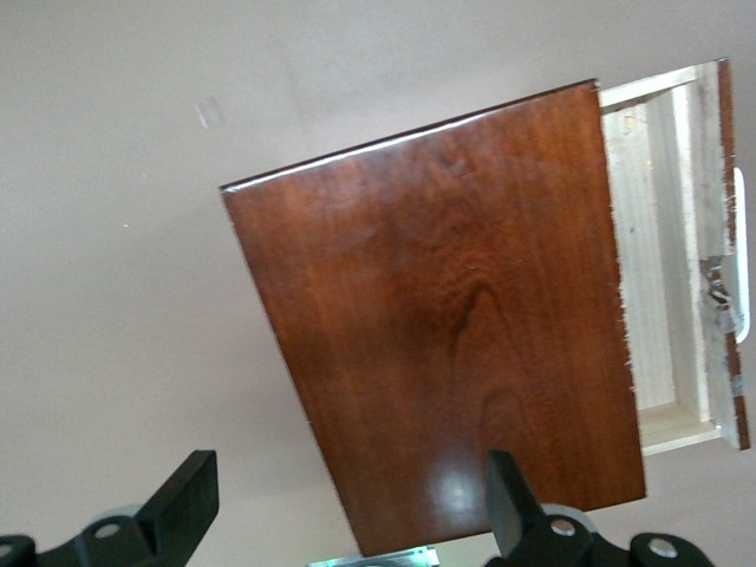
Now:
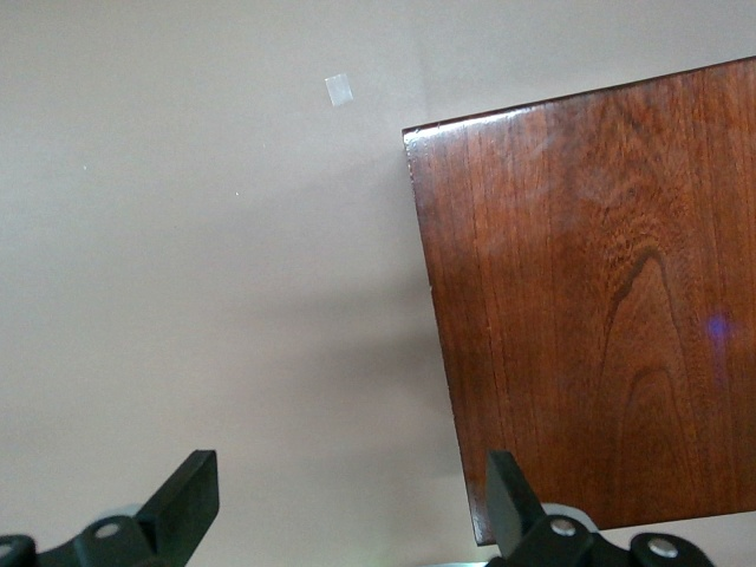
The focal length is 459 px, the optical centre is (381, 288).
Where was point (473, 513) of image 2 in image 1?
[352, 530]
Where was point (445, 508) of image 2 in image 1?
hidden
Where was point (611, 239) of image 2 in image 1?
[441, 276]
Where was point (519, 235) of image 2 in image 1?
[350, 279]
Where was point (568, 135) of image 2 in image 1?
[383, 179]
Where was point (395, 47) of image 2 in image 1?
[260, 65]
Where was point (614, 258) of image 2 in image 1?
[447, 293]
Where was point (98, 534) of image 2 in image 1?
on the gripper
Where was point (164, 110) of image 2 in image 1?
[38, 148]
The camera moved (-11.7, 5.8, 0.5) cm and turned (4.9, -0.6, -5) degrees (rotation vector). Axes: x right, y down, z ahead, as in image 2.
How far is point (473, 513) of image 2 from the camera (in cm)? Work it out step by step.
In image 1: (352, 530)
Lens distortion: small
Corrected for the turn = (352, 530) rotated by (-4.9, 0.6, 5) degrees = (332, 579)
Parallax in x = 332 - 473 = -141 px
Pixels from centre = 332 - 381 = -49 px
Depth = (focal length * move right - pixels from centre * move ahead) / parallax = (459 * (-11.7) - (-49) * 0.5) / (-141) = (-5370.3 - (-24.5)) / (-141) = -5345.8 / (-141) = 37.9 cm
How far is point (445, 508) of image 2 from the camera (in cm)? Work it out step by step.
In image 1: hidden, so can't triangulate
Depth ≈ 61.5 cm
